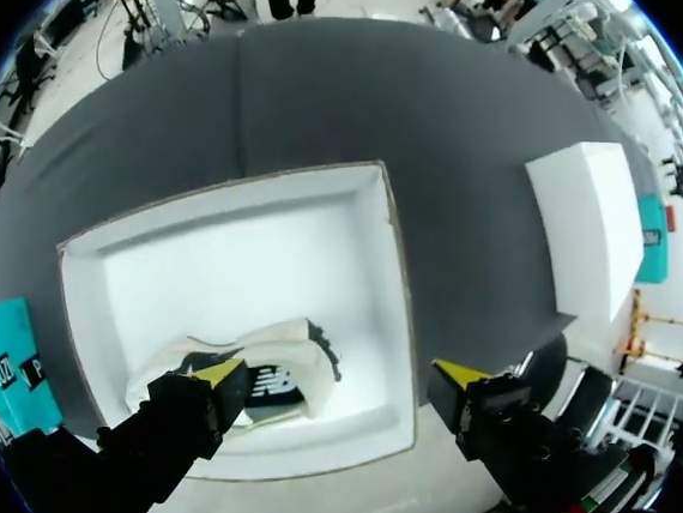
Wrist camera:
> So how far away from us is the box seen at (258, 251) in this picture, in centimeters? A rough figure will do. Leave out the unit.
28
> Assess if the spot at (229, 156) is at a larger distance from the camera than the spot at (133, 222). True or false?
True
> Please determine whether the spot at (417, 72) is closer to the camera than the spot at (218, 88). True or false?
False
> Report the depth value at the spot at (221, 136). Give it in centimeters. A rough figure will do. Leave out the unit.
28
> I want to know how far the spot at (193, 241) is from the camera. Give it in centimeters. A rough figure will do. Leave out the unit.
27
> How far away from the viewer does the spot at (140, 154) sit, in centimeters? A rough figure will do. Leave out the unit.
26
